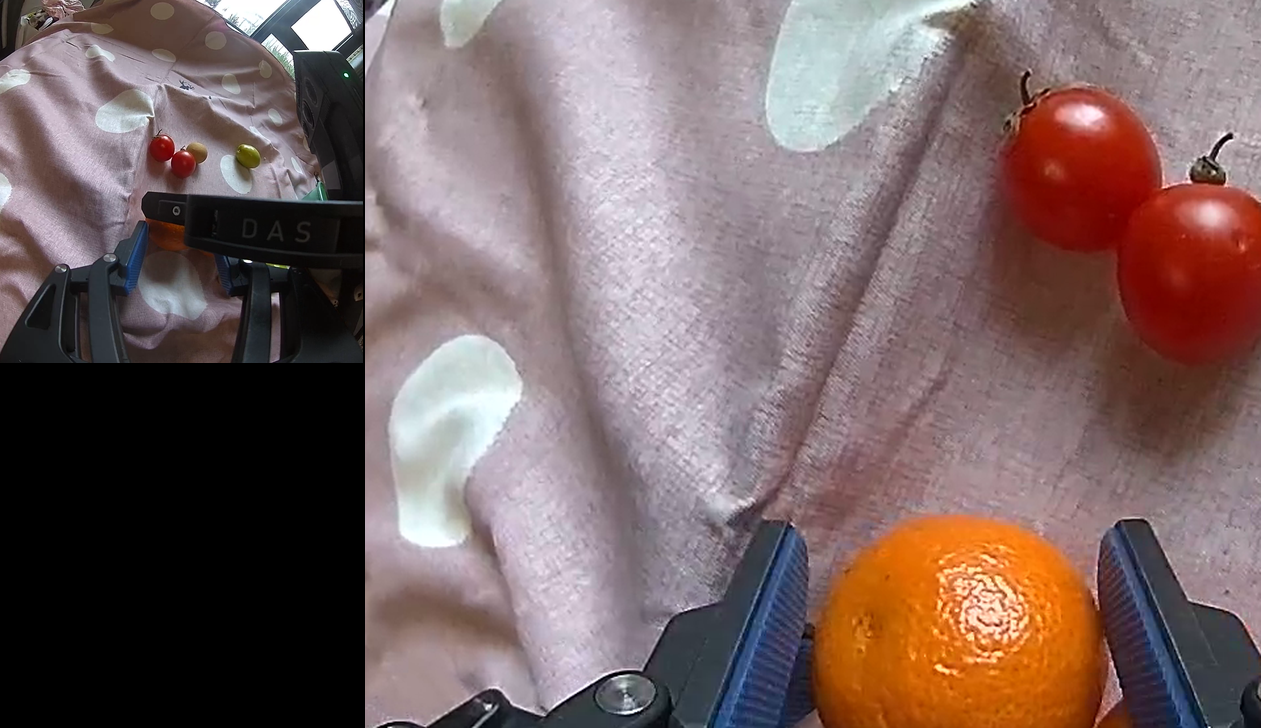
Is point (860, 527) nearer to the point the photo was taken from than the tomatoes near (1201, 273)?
Nope
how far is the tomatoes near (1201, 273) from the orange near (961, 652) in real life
66 mm
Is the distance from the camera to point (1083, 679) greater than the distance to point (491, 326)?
Nope
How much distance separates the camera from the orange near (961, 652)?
103 mm
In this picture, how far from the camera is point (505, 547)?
177 mm
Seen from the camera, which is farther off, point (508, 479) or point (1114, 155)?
Point (508, 479)
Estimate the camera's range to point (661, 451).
145 mm
